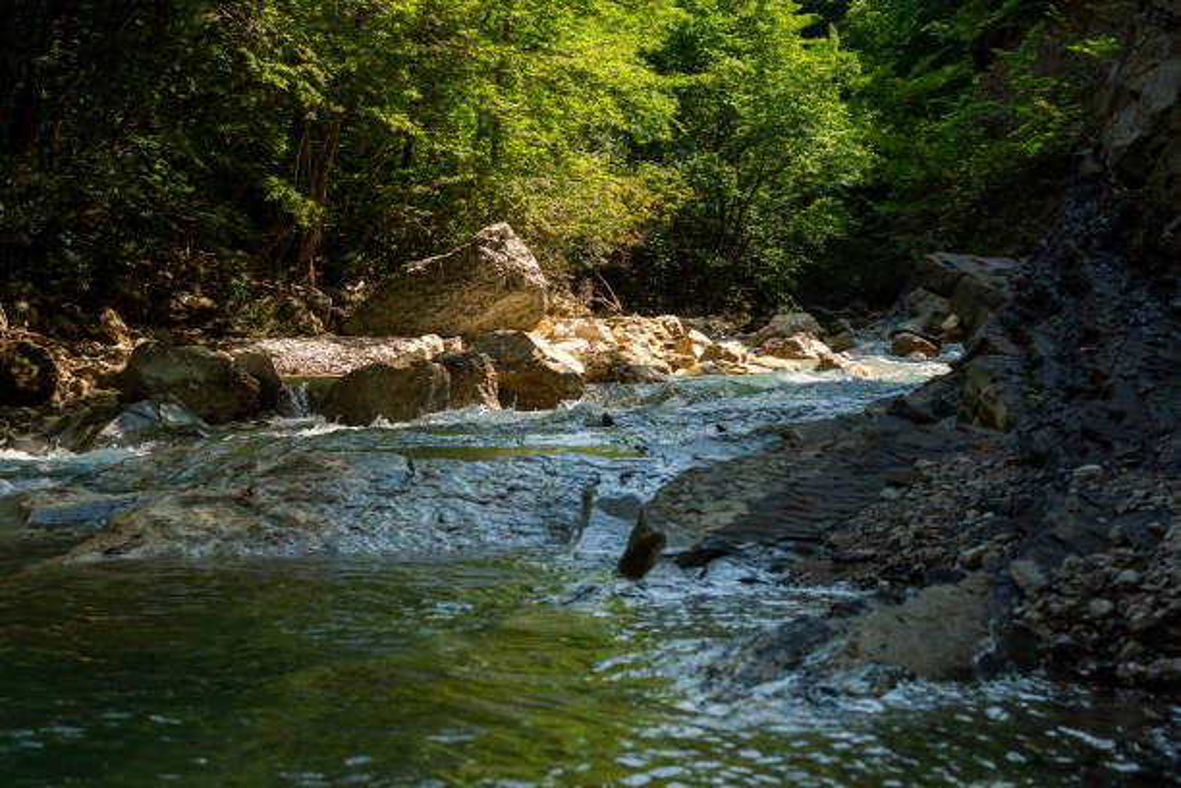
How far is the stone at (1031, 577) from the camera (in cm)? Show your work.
Endpoints: (1016, 559), (1036, 592)
Real size ≈ 14.1 cm
Apparent size = √((1036 - 1016)² + (592 - 559)²) = 39 px
Focal length ≈ 870 px
Depth = focal length × real size / apparent size = 870 × 14.1 / 39 = 314.5 cm
